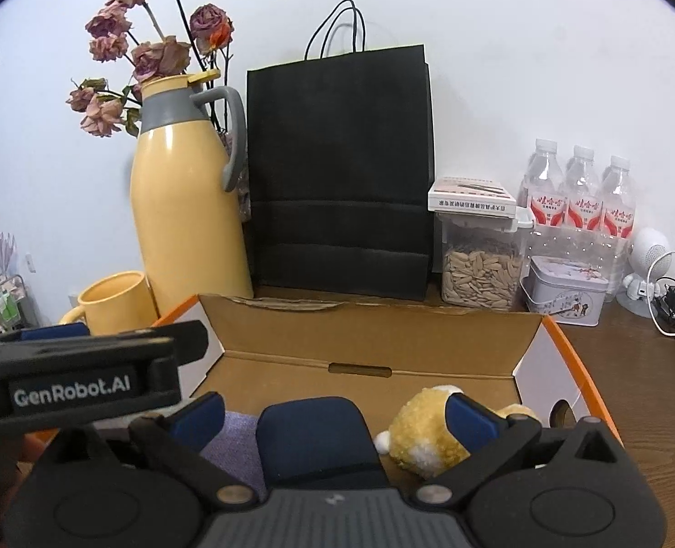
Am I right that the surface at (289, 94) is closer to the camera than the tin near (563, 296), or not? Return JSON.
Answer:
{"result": false}
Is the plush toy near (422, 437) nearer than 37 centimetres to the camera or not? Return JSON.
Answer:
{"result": true}
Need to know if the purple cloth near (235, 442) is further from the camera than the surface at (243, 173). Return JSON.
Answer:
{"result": false}
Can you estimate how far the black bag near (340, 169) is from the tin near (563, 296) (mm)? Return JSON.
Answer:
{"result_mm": 326}
